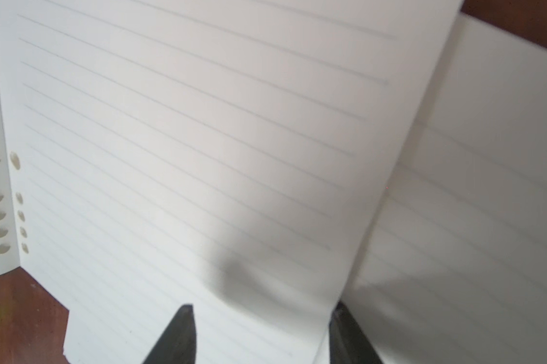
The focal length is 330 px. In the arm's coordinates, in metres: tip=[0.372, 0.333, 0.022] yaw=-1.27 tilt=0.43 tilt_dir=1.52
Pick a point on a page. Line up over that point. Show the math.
Page: pixel (542, 297)
Where the gripper would land: (282, 306)
Error right in the image ≈ 0.062 m
Error up in the image ≈ 0.026 m
Image right, in the arm's axes = (cos(yaw), sin(yaw)) = (cos(-1.27), sin(-1.27)) = (0.296, -0.955)
Image up, in the arm's axes = (-sin(yaw), cos(yaw)) = (0.955, 0.296)
Move = error right * image right + error up * image up = 0.062 * (0.296, -0.955) + 0.026 * (0.955, 0.296) = (0.043, -0.052) m
New position = tip + move = (0.372, 0.333) + (0.043, -0.052) = (0.415, 0.281) m
Distance to move = sqrt(0.043^2 + (-0.052)^2) = 0.067 m
Lined up before moving (within 0.02 m)? 0.067 >= 0.02, so no
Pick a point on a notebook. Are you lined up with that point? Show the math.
Notebook: pixel (126, 51)
Where the gripper would land: (282, 306)
Error right in the image ≈ -0.048 m
Error up in the image ≈ 0.071 m
Image right, in the arm's axes = (cos(yaw), sin(yaw)) = (cos(-1.27), sin(-1.27)) = (0.296, -0.955)
Image up, in the arm's axes = (-sin(yaw), cos(yaw)) = (0.955, 0.296)
Move = error right * image right + error up * image up = -0.048 * (0.296, -0.955) + 0.071 * (0.955, 0.296) = (0.054, 0.067) m
New position = tip + move = (0.372, 0.333) + (0.054, 0.067) = (0.426, 0.400) m
Distance to move = sqrt(0.054^2 + 0.067^2) = 0.086 m
Lined up (within 0.02 m)? 0.086 >= 0.02, so no
